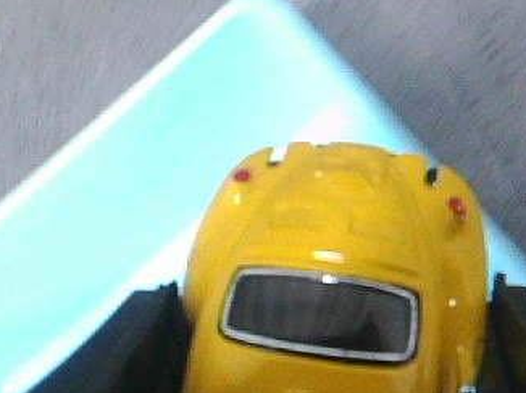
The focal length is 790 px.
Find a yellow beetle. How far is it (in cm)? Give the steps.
Location: (336, 281)
Edge pixels: (191, 356), (474, 378)
Size in the image = sqrt((474 - 191)^2 + (378 - 356)^2) = 284 px
Actual size: about 4.0 cm
Depth = focal length * actual size / size in the image = 790 * 4.0 / 284 = 11.1 cm
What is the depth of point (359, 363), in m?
0.099
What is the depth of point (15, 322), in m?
0.329
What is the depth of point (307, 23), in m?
0.368
